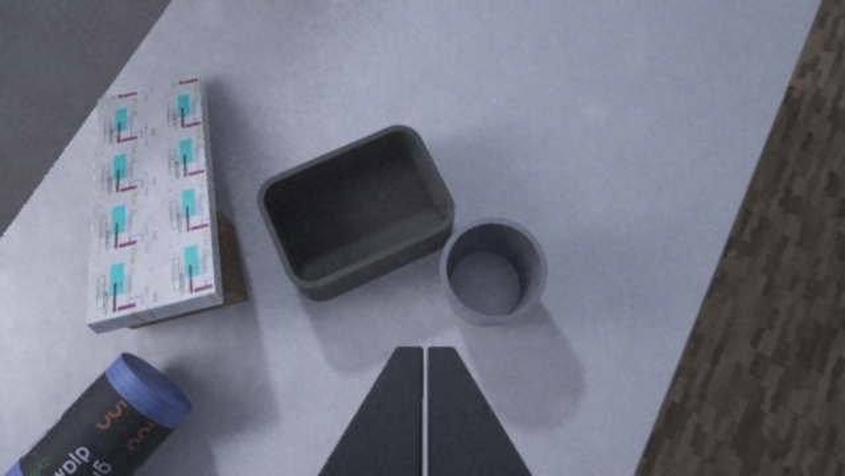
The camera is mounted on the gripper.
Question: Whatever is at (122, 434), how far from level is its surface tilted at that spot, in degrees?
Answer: 31

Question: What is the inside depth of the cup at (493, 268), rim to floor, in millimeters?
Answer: 64

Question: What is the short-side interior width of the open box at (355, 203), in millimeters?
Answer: 85

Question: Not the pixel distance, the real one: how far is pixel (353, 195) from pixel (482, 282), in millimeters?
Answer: 132

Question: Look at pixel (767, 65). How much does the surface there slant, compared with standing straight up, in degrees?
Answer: 90

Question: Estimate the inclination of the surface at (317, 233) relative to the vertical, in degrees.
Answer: 90

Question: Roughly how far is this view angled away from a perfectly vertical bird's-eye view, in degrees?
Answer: 16

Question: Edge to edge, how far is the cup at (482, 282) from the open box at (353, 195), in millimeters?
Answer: 10

